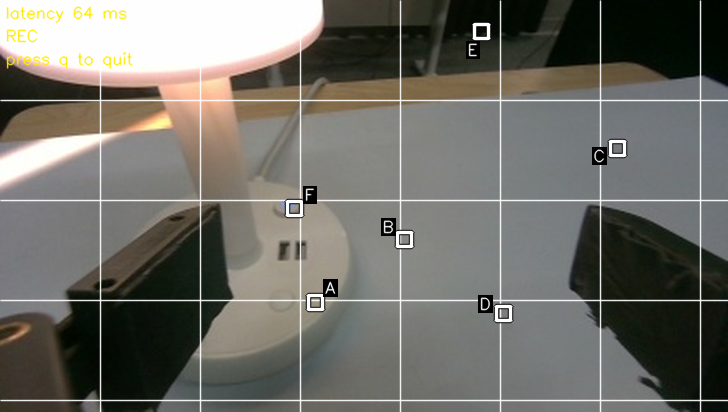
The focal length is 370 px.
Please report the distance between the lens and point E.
188.8 centimetres
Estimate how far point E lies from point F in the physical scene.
199.8 centimetres
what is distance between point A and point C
32.5 centimetres
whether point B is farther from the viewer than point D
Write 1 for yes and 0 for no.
1
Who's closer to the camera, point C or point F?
point F
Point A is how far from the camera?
17.7 centimetres
